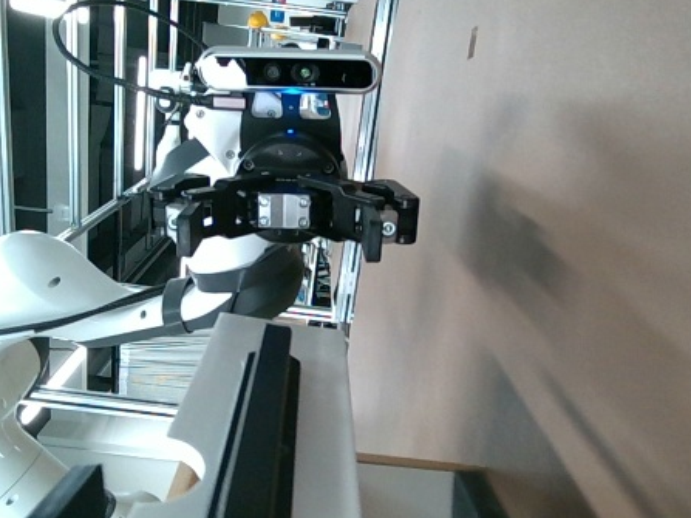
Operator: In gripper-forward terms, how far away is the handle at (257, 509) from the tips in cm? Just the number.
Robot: 1.4
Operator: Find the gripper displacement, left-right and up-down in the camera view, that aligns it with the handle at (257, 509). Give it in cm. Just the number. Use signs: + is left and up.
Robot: 0.9, -1.6
